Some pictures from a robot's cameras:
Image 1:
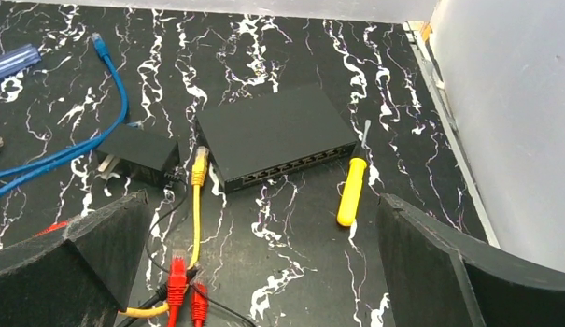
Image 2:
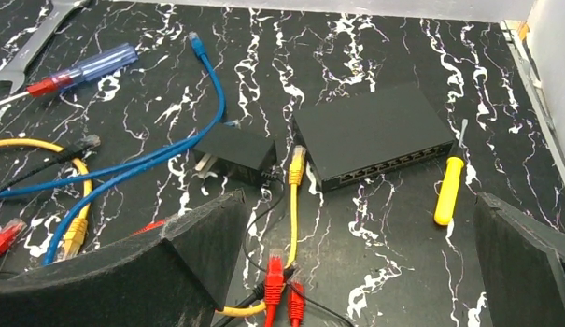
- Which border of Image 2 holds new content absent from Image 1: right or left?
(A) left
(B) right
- (A)
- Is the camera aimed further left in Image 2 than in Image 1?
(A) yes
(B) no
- (A)
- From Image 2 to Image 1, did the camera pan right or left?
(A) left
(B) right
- (B)
